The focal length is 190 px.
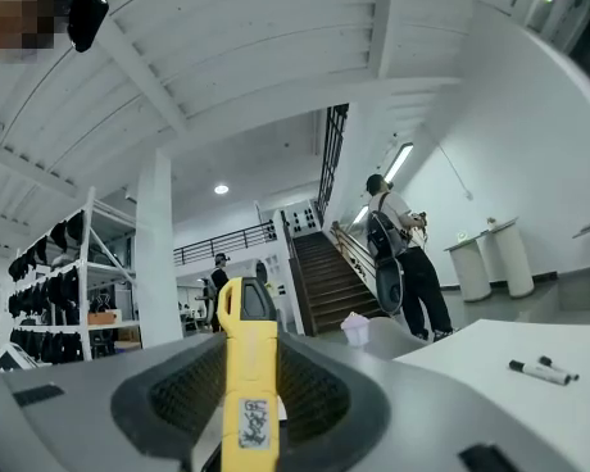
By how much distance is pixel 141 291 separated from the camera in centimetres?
116.7

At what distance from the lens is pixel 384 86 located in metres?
1.703

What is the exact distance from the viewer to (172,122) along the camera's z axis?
1469 millimetres

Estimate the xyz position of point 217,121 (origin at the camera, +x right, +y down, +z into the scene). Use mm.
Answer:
(-712, -1136, 1625)

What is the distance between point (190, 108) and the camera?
1564mm

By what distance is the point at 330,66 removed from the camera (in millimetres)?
1605

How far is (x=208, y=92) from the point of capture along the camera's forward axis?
4.884 feet

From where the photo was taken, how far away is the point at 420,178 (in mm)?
3210

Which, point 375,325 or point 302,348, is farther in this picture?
point 375,325

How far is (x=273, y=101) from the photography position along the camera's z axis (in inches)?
64.40

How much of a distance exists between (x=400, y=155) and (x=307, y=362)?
3337mm

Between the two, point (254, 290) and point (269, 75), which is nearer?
point (254, 290)

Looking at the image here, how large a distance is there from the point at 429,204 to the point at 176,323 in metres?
3.986

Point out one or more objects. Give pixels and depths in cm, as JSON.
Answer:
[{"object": "utility knife", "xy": [250, 412], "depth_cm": 8.3}]

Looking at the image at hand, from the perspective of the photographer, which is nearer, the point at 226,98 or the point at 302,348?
the point at 302,348

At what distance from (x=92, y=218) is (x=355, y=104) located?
3.026m

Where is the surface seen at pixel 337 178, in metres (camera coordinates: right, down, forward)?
(0.914, -1.181, 4.020)

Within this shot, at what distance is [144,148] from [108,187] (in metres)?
0.719
